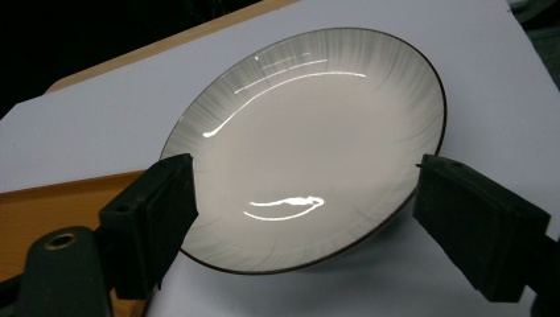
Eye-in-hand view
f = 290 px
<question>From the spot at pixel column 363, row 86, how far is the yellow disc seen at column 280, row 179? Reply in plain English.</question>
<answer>I'd need a view that shows the yellow disc, and this one doesn't.</answer>
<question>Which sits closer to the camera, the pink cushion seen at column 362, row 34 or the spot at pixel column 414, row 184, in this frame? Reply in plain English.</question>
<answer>No pink cushion in view, so I can't say.</answer>
